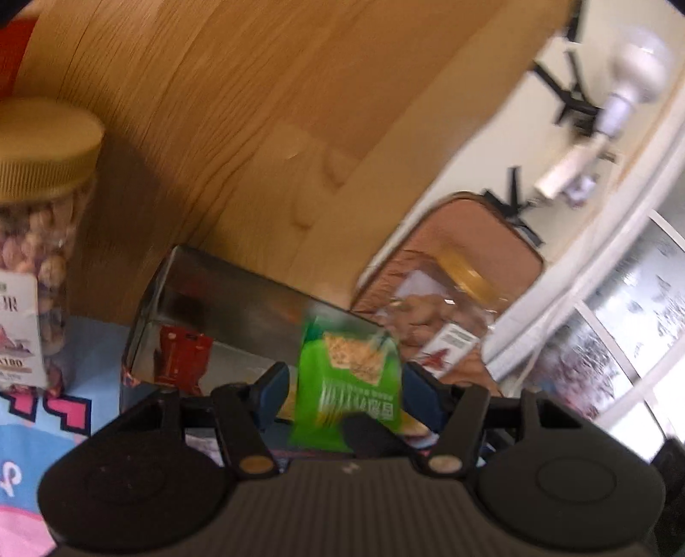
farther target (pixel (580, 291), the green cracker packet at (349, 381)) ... pixel (580, 291)
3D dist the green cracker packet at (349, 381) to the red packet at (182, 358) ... 3 inches
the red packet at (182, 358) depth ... 6 inches
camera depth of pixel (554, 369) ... 22 inches
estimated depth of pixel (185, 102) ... 7 inches
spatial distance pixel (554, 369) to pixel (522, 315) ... 5 inches
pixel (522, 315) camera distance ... 23 inches
